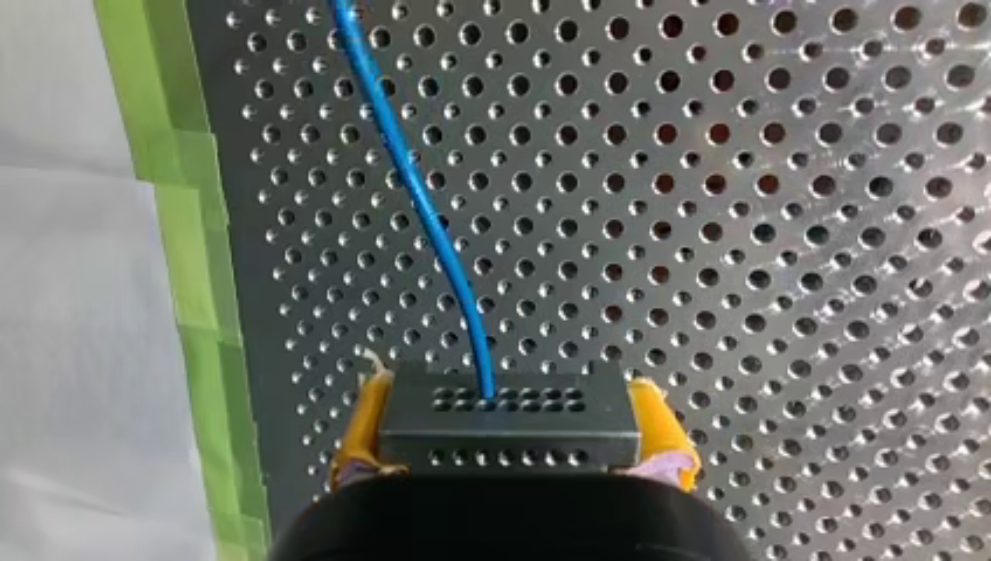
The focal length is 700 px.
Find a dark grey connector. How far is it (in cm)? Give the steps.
Pixel: (508, 412)
Endpoints: (384, 418), (634, 418)
Span in the image = 634 − 384 = 250 px
True span ≈ 4.3 cm
Depth = focal length × true span / span in the image = 700 × 4.3 / 250 = 12.0 cm
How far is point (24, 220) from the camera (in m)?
0.40
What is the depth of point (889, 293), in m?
0.28
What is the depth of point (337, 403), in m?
0.39
